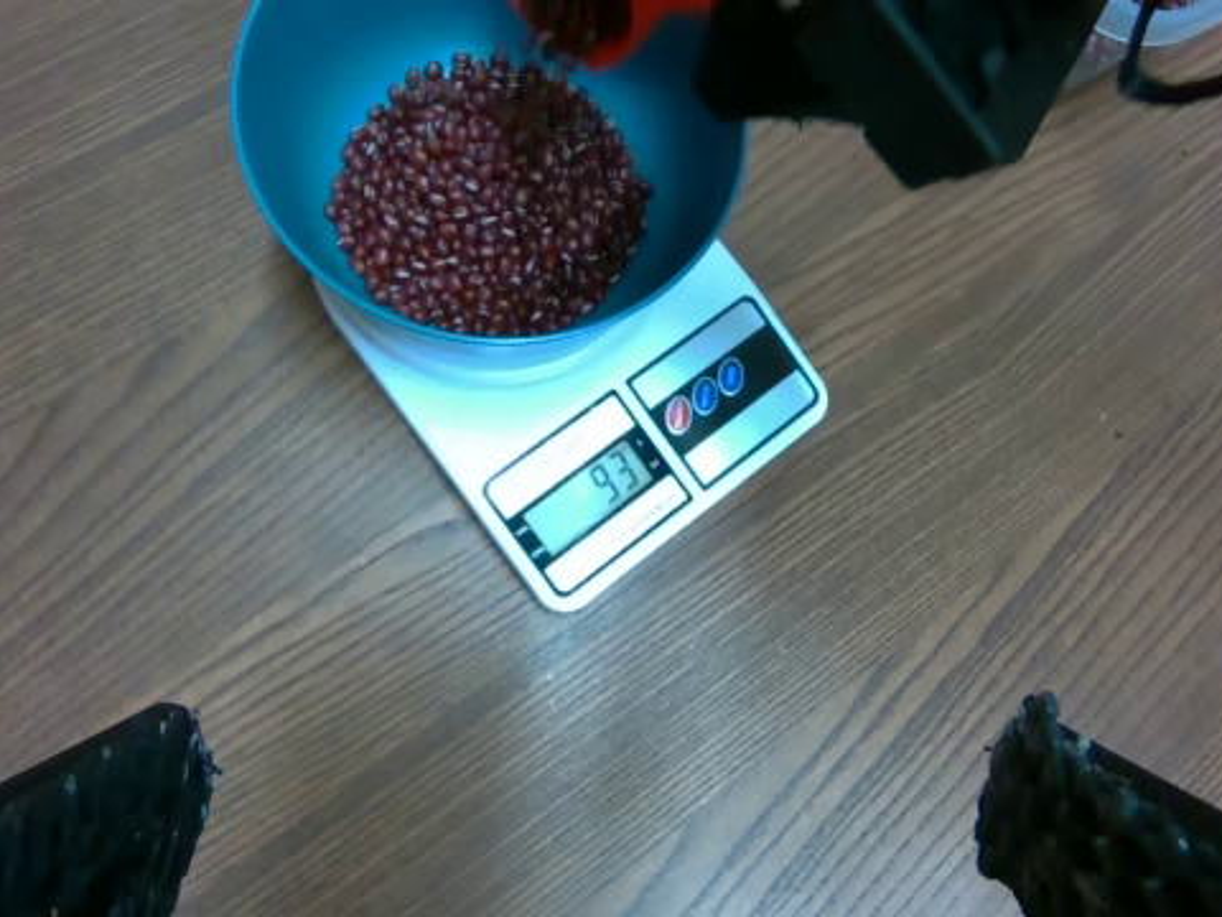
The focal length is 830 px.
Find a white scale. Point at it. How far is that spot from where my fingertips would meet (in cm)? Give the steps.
Where the fingertips would meet: at (604, 753), depth ≈ 9.5 cm
White scale: at (599, 441), depth ≈ 33.1 cm
Ahead = object depth − fingertip depth = 33.1 − 9.5 = 23.6 cm
Right of the fingertips ≈ -0.5 cm
Down from the fingertips ≈ -4.1 cm
Straight-line distance = √(ahead² + right² + down²) = √(23.6² + (-0.5)² + (-4.1)²) = 24.0 cm
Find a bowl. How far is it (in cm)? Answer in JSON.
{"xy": [329, 49], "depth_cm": 29.2}
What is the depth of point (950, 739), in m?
0.35
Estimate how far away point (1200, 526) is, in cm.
38.4
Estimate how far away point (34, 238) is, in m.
0.34
